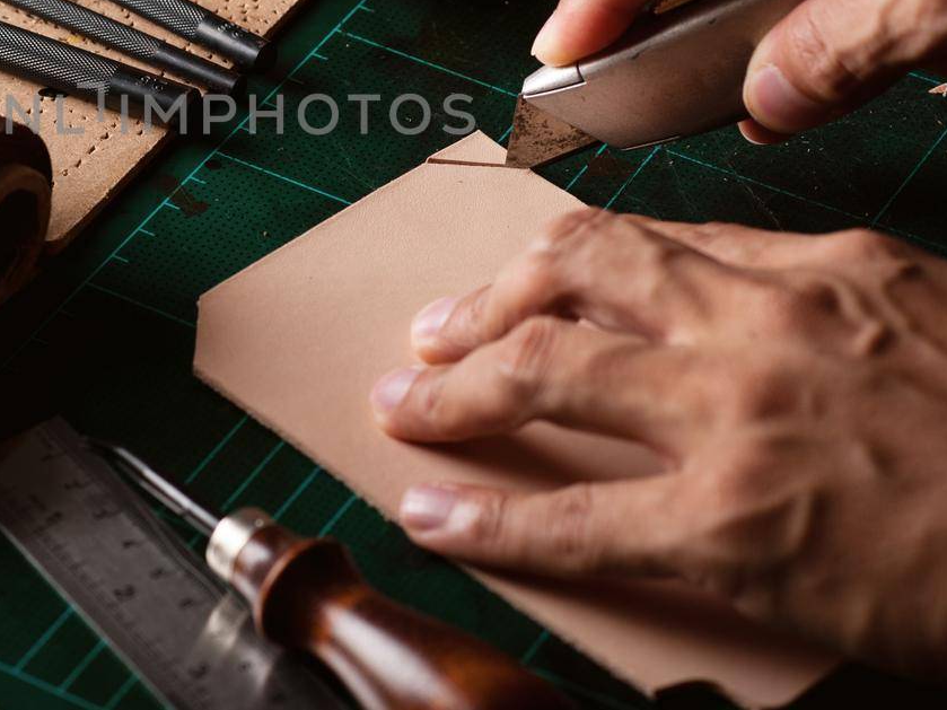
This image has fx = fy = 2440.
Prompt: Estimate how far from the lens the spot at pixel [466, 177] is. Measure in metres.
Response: Maybe 0.624m.

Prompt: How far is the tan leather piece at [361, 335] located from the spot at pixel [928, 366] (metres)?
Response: Around 0.137m, point to point.

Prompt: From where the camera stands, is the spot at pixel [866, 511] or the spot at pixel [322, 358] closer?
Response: That's the spot at pixel [866, 511].

